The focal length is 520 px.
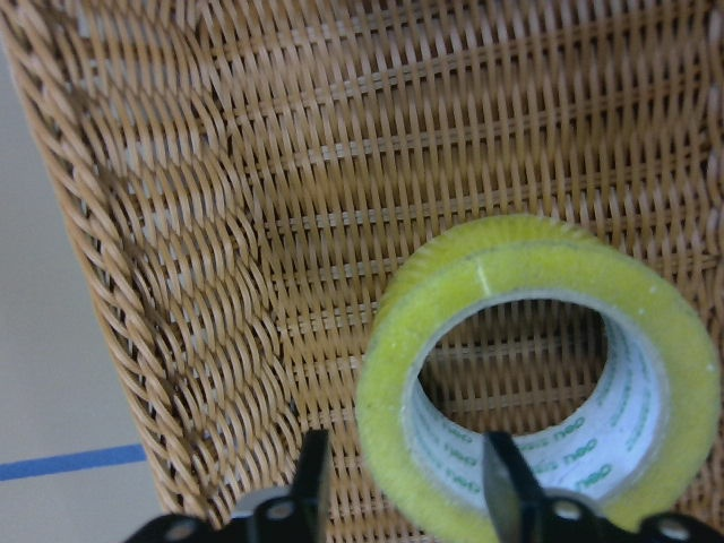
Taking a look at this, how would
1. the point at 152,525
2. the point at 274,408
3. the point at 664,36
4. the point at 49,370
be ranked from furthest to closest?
1. the point at 49,370
2. the point at 274,408
3. the point at 664,36
4. the point at 152,525

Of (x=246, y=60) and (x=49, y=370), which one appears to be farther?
(x=49, y=370)

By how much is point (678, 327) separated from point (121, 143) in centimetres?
18.3

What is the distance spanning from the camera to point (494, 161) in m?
0.207

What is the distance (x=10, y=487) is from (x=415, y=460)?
258 millimetres

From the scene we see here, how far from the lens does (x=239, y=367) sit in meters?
0.211

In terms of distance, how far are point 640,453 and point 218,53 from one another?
211 mm

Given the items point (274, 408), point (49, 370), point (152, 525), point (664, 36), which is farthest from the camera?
point (49, 370)

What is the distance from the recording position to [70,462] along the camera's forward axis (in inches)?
11.49

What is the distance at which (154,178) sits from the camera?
7.15 inches

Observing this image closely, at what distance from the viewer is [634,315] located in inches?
6.22

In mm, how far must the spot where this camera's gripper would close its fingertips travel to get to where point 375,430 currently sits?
22

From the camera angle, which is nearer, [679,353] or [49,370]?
[679,353]

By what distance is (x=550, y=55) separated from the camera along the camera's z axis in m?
0.194

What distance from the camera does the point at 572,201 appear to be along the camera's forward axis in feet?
0.682

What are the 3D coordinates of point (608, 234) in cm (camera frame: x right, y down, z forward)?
(9.7, -1.6, 21.0)

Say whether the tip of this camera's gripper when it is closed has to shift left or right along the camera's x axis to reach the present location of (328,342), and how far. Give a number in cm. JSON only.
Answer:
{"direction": "left", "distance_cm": 2.9}

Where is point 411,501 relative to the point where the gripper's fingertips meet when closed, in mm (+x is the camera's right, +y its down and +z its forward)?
(4, 24, 26)

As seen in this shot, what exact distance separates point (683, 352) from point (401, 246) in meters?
0.108

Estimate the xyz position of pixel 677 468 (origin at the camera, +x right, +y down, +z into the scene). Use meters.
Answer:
(0.102, 0.064, 0.171)

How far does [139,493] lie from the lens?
29.4 centimetres

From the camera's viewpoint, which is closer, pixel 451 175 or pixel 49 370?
pixel 451 175

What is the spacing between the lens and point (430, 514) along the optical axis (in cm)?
18.7

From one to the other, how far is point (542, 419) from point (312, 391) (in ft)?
0.340

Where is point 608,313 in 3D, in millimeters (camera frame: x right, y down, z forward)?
(74, 12, 161)

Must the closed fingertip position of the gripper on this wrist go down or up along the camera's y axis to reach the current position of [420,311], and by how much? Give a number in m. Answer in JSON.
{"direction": "up", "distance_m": 0.046}

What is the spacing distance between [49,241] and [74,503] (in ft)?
0.511
